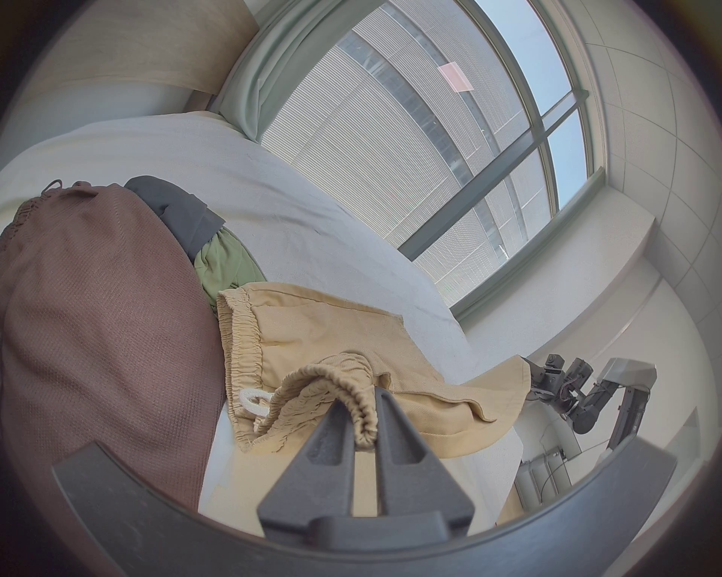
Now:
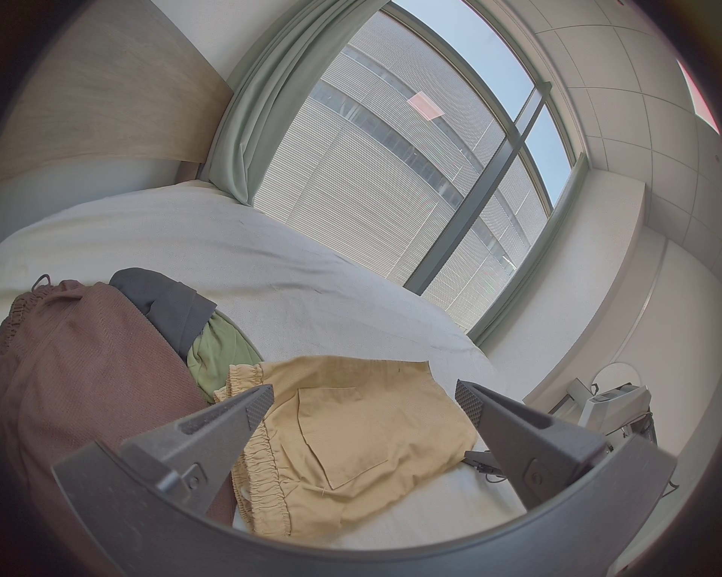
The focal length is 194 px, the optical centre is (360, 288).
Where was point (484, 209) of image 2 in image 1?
[491, 193]
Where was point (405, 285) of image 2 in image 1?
[399, 248]
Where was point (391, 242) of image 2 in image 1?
[393, 205]
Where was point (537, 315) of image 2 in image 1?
[517, 307]
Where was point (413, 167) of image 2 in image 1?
[429, 135]
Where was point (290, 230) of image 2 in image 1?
[295, 174]
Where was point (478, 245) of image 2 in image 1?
[477, 228]
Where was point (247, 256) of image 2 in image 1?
[254, 188]
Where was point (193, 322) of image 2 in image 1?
[204, 230]
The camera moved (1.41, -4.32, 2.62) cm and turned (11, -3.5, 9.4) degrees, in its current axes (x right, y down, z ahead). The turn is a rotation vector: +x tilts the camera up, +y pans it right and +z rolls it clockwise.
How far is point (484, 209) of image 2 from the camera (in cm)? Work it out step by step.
Match in image 1: (491, 193)
Lens distortion: too large to triangulate
Depth by eye: about 132.7 cm
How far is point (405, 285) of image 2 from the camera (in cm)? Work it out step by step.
Match in image 1: (399, 248)
Lens distortion: small
Corrected for the turn = (399, 248) rotated by (-11, 3.5, -9.4) degrees = (406, 279)
Parallax in y = 279 - 285 = -6 px, too small to triangulate
Depth by eye: about 158.1 cm
